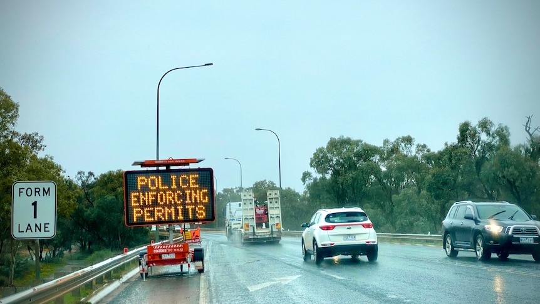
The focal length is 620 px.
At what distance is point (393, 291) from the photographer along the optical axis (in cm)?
1227

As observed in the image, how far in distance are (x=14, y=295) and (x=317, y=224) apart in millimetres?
13053

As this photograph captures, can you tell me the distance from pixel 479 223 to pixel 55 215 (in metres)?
12.9

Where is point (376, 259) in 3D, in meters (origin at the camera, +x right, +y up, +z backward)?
(3.54, -3.57, -20.62)

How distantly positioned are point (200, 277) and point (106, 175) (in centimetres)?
5440

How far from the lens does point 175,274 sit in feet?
65.7

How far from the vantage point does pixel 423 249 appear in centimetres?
2731

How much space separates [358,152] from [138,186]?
6311cm

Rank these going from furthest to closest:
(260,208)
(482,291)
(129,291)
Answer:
(260,208) > (129,291) > (482,291)

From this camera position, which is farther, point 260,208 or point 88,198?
point 88,198

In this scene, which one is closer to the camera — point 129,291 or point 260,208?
point 129,291

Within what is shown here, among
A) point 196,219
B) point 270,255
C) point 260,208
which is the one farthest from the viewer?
point 260,208

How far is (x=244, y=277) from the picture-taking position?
16891 mm

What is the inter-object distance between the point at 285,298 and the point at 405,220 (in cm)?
6142

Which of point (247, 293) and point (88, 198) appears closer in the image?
point (247, 293)

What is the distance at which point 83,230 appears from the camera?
7244 cm

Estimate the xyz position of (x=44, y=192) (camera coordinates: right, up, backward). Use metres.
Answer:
(-3.93, -0.71, -10.87)

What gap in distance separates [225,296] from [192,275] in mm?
6384

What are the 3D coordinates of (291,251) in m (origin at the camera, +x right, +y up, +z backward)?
(1.03, -4.73, -29.58)

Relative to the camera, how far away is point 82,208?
6806cm

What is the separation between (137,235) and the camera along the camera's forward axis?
6925cm

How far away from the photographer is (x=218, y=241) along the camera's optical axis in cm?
5519

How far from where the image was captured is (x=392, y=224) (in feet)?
257
